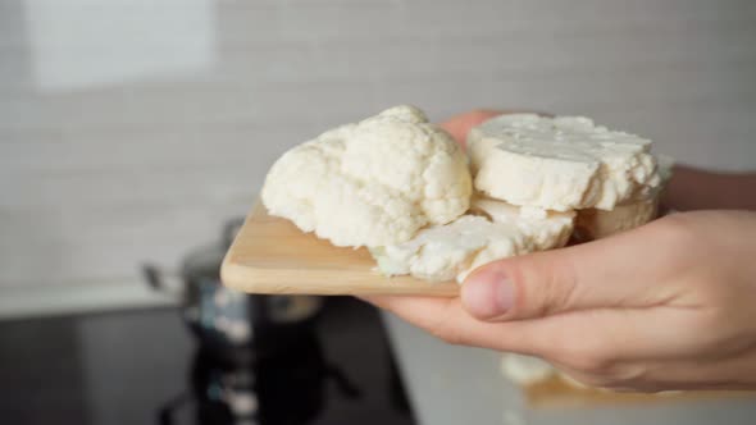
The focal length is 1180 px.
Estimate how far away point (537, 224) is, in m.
0.441
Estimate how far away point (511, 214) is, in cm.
45.1
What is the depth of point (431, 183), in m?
0.447
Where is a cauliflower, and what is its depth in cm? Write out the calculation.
Position in the image: (372, 181)
Endpoints: (262, 196), (467, 168)
Size in the image = √((467 - 262)² + (196 - 168)²) = 207 px
Real size ≈ 8.0 cm
Distance from the camera = focal length · real size / size in the image = 1180 · 8.0 / 207 = 45.6 cm
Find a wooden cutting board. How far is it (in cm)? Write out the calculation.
Position in the image: (308, 265)
Endpoints: (228, 250), (456, 293)
Size in the image = √((456 - 228)² + (293 - 250)²) = 232 px
Real size ≈ 8.6 cm
Distance from the camera = focal length · real size / size in the image = 1180 · 8.6 / 232 = 43.7 cm
